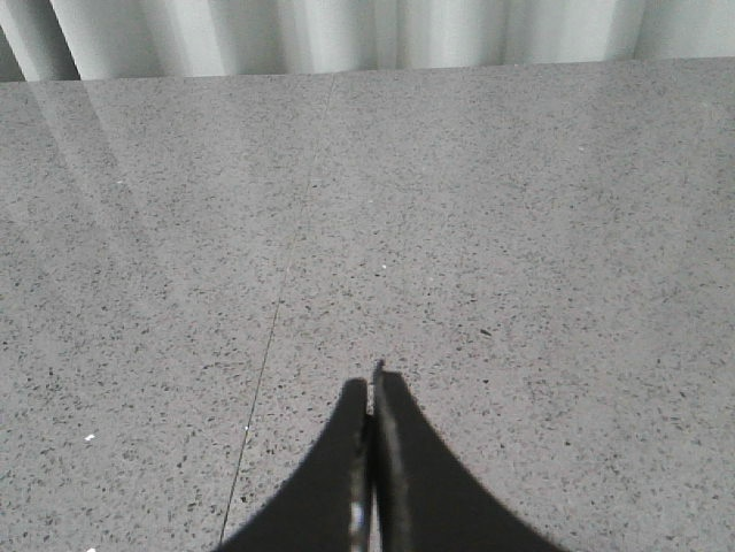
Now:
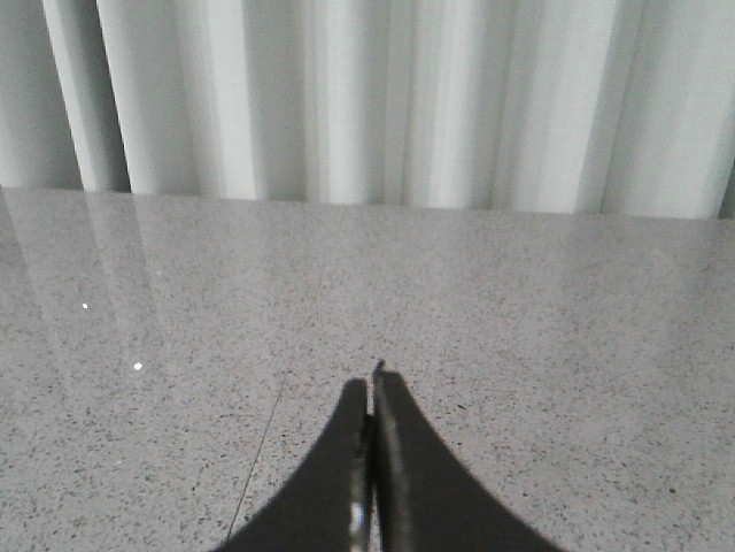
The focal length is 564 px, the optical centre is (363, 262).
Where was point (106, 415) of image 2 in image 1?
[71, 376]
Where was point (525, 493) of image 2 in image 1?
[567, 442]
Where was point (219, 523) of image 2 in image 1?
[213, 509]
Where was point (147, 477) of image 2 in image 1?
[125, 454]
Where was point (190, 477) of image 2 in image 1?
[174, 451]
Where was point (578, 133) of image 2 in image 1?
out of view
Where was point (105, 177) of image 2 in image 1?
[46, 64]
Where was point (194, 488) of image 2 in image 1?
[181, 464]
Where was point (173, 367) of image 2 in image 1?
[146, 306]
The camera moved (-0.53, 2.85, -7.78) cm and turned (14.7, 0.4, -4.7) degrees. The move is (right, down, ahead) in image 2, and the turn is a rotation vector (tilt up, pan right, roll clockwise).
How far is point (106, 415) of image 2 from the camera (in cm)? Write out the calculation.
In image 1: (71, 376)
Lens distortion: small
Corrected for the turn = (71, 376) rotated by (-14.7, -0.4, 4.7) degrees = (25, 511)
Shift in y = 511 − 415 = 96 px
Pixels from centre = 511 − 262 = 249 px
Depth = (focal length × move down − pixels from centre × move ahead) ÷ shift = (564 × 2.85 − 249 × (-7.78)) ÷ 96 = (1607.4 − (-1937.22)) ÷ 96 = 3544.62 ÷ 96 = 36.9 cm
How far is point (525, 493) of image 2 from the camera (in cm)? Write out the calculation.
In image 1: (567, 442)
Lens distortion: small
Corrected for the turn = (567, 442) rotated by (-14.7, -0.4, 4.7) degrees = (565, 638)
Shift in y = 638 − 493 = 145 px
Pixels from centre = 638 − 262 = 376 px
Depth = (focal length × move down − pixels from centre × move ahead) ÷ shift = (564 × 2.85 − 376 × (-7.78)) ÷ 145 = (1607.4 − (-2925.28)) ÷ 145 = 4532.68 ÷ 145 = 31.3 cm
